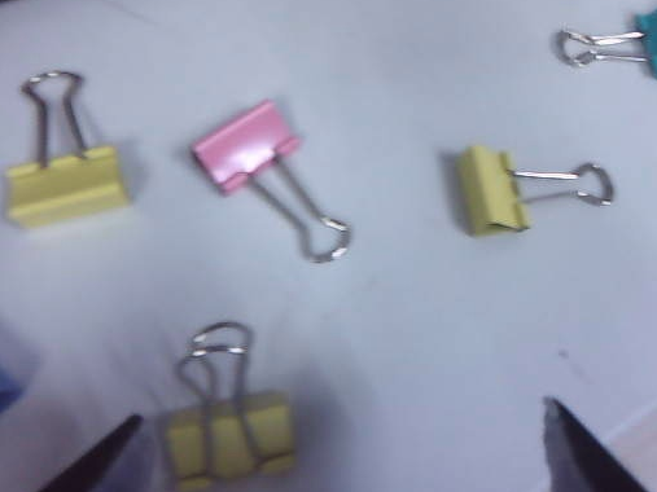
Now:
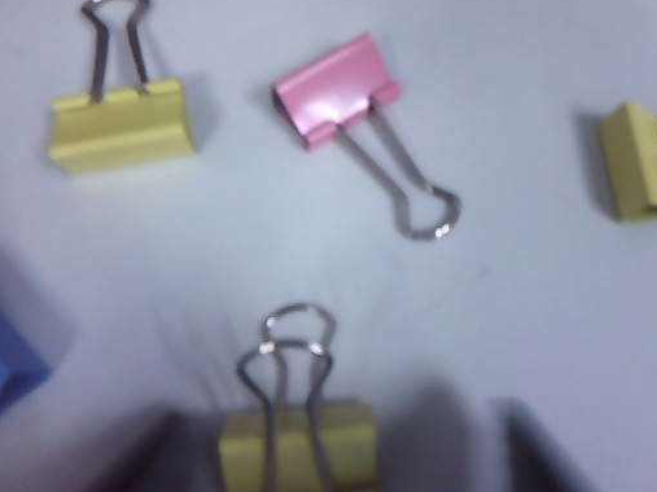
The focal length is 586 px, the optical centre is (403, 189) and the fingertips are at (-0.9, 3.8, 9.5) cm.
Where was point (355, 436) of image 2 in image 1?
[273, 415]
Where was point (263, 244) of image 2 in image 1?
[191, 275]
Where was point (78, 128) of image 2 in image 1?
[30, 192]
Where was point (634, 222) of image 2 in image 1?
[484, 236]
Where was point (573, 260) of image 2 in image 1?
[439, 269]
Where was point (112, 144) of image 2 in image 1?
[60, 202]
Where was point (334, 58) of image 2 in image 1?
[242, 121]
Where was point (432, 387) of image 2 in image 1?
[333, 377]
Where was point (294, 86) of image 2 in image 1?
[210, 145]
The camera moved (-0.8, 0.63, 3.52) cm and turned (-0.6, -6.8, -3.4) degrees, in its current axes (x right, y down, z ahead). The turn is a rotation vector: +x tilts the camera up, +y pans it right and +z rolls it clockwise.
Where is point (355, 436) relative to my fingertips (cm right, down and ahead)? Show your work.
Match in image 1: (273, 415)
Lens distortion: small
With the camera's turn undone = (273, 415) rotated by (0.6, 6.8, 3.4) degrees = (332, 398)
Parallax in y = 398 - 436 = -38 px
Pixels from centre = 398 - 189 = 209 px
Depth = (focal length · move down - pixels from centre · move ahead) / parallax = (586 · 0.63 - 209 · 3.52) / (-38) = (369.18 - 735.68) / (-38) = -366.5 / (-38) = 9.6 cm
Right of the camera = (x - centre x) · depth / focal length = (355 - 403) · 9.6 / 586 = -0.8 cm
Down from the camera = (y - centre y) · depth / focal length = (436 - 189) · 9.6 / 586 = 4.0 cm
Offset = (right, down, depth) - fingertips = (-0.8, 4.0, 9.6) - (-0.9, 3.8, 9.5) = (0.1, 0.2, 0.1) cm
Between the fingers? yes
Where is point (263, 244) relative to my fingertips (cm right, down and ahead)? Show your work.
Match in image 1: (191, 275)
Lens distortion: small
With the camera's turn undone = (191, 275) rotated by (0.6, 6.8, 3.4) degrees = (263, 256)
Parallax in y = 256 - 244 = 12 px
Pixels from centre = 256 - 189 = 67 px
Depth = (focal length · move down - pixels from centre · move ahead) / parallax = (586 · 0.63 - 67 · 3.52) / 12 = (369.18 - 235.84) / 12 = 133.34 / 12 = 11.1 cm
Right of the camera = (x - centre x) · depth / focal length = (263 - 403) · 11.1 / 586 = -2.7 cm
Down from the camera = (y - centre y) · depth / focal length = (244 - 189) · 11.1 / 586 = 1.0 cm
Offset = (right, down, depth) - fingertips = (-2.7, 1.0, 11.1) - (-0.9, 3.8, 9.5) = (-1.8, -2.8, 1.6) cm
Between the fingers? no
